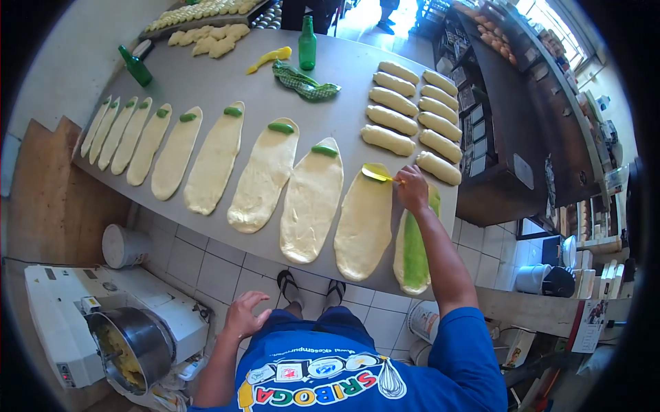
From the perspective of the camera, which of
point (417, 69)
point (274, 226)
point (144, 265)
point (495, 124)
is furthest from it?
point (144, 265)

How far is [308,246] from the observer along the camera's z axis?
1.694ft

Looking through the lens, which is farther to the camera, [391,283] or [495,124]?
[495,124]

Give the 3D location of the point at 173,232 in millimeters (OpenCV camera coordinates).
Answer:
(-1204, 174, 1413)

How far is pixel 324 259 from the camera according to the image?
519mm

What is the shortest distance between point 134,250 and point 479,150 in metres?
2.80

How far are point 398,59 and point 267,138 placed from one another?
648 mm

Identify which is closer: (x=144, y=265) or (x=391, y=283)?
(x=391, y=283)

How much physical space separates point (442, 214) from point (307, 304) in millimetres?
1044

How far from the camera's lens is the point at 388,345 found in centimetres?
132.4

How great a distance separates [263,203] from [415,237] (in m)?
0.42

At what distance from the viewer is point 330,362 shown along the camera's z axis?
264mm

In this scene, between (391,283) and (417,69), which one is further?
(417,69)

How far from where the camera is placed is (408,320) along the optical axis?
51.50 inches

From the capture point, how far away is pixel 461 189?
118.4 cm

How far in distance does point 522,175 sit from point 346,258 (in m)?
1.01

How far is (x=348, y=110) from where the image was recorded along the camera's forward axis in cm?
61.8

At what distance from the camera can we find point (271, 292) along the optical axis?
132.6cm

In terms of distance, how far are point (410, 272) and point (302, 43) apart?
0.95 meters

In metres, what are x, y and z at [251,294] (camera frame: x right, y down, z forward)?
(-0.166, 0.198, 0.456)

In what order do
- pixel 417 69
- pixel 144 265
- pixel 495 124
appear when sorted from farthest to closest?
pixel 144 265
pixel 495 124
pixel 417 69

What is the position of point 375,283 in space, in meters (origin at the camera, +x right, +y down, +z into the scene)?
(0.144, 0.194, 0.525)

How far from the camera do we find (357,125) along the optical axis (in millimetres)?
608
